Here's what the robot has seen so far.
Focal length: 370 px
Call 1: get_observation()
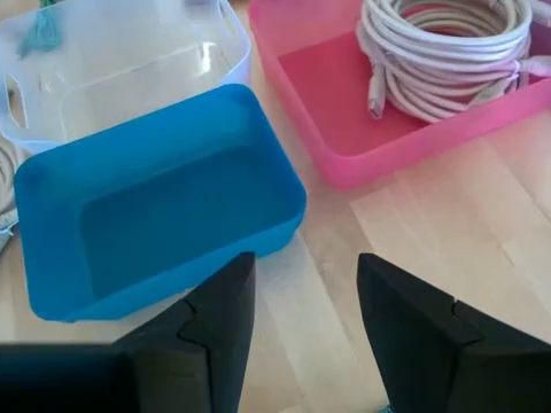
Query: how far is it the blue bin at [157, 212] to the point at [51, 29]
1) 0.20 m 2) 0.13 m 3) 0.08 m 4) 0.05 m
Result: 1
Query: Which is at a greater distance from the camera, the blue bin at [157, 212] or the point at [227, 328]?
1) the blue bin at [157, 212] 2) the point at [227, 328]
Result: 1
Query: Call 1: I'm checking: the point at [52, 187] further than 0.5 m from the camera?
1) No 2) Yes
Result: 1
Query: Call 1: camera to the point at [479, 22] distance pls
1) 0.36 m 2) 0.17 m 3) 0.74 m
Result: 1
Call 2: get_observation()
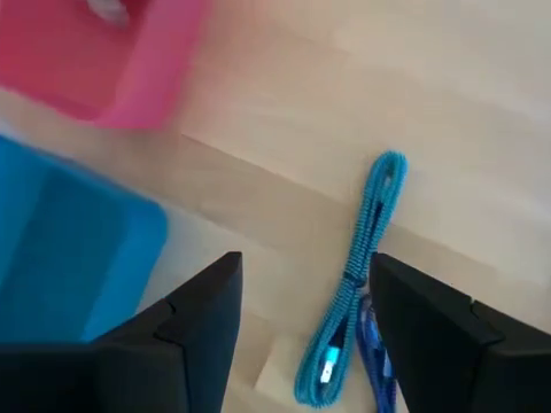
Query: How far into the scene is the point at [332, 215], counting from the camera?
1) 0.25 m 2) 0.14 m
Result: 1
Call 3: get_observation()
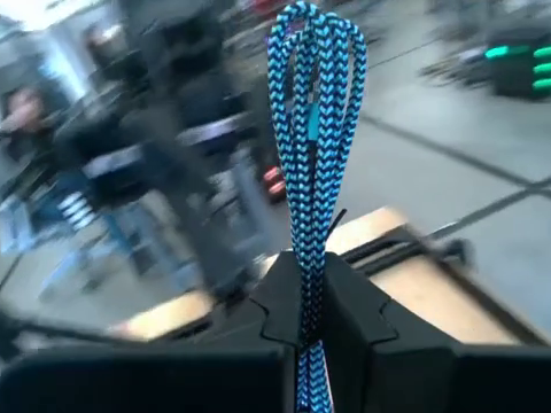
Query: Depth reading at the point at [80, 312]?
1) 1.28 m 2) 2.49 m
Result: 2
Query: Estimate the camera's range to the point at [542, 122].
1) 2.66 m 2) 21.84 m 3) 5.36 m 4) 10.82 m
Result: 1
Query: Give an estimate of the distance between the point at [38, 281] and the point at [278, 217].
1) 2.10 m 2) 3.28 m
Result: 1
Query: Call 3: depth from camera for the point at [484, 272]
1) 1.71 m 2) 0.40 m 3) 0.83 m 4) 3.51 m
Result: 1
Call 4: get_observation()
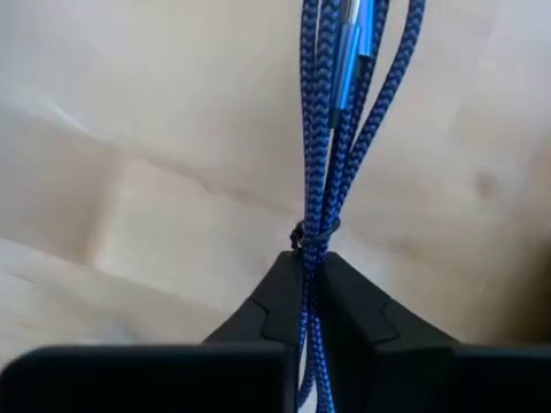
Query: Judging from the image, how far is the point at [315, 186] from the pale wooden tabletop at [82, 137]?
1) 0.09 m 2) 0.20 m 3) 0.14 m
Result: 1
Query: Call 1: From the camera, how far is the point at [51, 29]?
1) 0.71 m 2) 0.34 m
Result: 2
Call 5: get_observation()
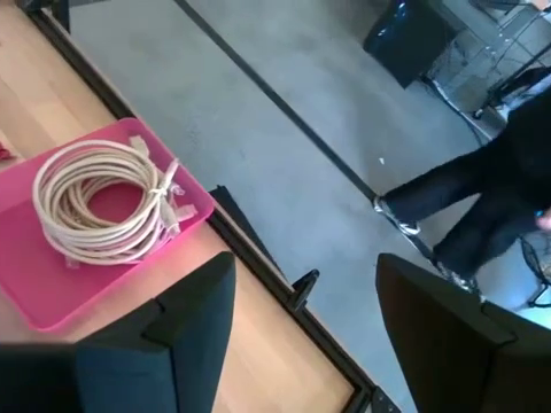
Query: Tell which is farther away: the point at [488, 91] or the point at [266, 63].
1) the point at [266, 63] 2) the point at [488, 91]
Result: 2
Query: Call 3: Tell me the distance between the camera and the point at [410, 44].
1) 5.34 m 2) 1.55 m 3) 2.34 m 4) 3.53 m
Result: 1
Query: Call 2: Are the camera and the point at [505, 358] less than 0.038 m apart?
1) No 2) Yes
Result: 1
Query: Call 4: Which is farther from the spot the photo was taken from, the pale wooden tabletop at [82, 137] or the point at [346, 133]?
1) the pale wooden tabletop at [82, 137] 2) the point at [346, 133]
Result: 1
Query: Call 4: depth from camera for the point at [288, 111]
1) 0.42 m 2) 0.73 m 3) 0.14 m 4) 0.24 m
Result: 3
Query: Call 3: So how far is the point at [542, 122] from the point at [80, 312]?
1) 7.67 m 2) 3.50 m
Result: 2
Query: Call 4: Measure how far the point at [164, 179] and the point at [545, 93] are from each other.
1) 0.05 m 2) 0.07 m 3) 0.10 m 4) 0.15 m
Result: 4
